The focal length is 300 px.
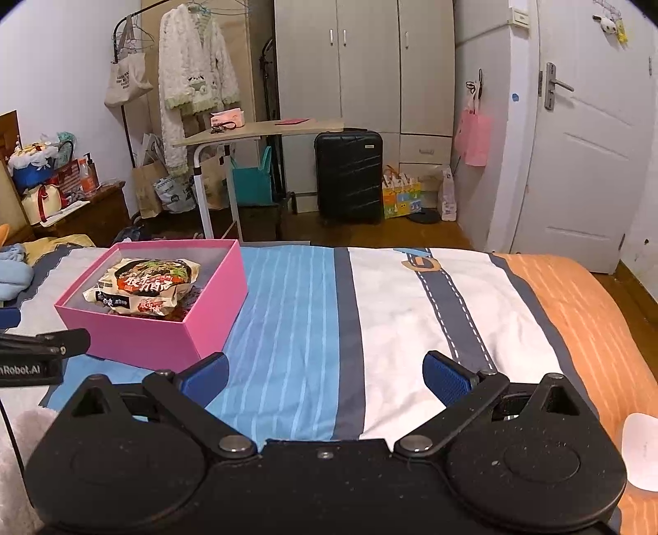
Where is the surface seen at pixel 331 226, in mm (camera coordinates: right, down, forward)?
(42, -339, 1731)

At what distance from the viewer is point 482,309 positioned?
0.459 metres

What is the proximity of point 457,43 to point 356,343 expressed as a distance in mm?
1883

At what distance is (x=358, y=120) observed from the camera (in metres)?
1.557

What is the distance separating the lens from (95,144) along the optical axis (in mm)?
1198

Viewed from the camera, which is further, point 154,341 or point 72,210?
point 72,210

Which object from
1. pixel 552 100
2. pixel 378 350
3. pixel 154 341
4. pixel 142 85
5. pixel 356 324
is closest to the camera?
pixel 154 341

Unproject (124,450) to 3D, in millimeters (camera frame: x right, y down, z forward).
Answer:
(-39, 32, 44)

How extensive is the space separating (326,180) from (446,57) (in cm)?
106.3

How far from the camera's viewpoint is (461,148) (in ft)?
4.322

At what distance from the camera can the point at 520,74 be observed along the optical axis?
0.832m

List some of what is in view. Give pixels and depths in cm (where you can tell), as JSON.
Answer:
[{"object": "striped bedsheet", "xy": [411, 309], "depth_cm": 47.9}, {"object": "white door", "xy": [584, 144]}, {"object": "noodle packet", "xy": [144, 284], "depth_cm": 38.8}]

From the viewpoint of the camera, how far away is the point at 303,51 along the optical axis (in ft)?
4.231

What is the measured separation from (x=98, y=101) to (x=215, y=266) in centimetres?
159.0

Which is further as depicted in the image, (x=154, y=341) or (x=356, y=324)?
(x=356, y=324)

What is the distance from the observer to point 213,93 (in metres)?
1.271

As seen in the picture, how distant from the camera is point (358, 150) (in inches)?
57.13

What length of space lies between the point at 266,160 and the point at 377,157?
590mm
